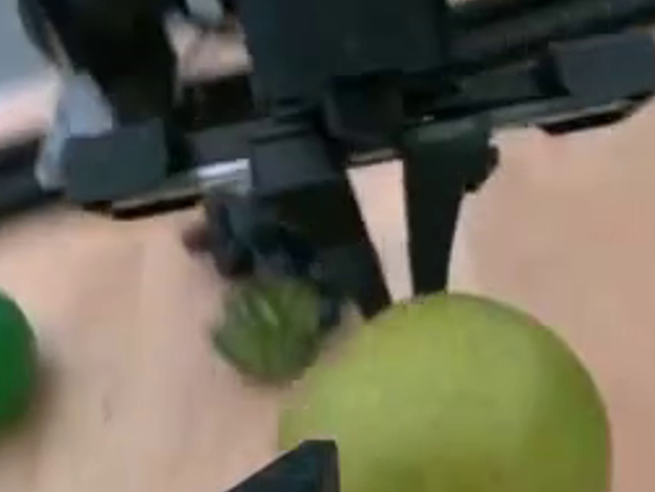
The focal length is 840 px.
range to the spot at pixel (133, 87) ... 558 mm
measured depth of the spot at pixel (157, 344) ... 468 mm
distant one of the spot at pixel (476, 321), the spot at pixel (617, 61) ... the spot at pixel (617, 61)
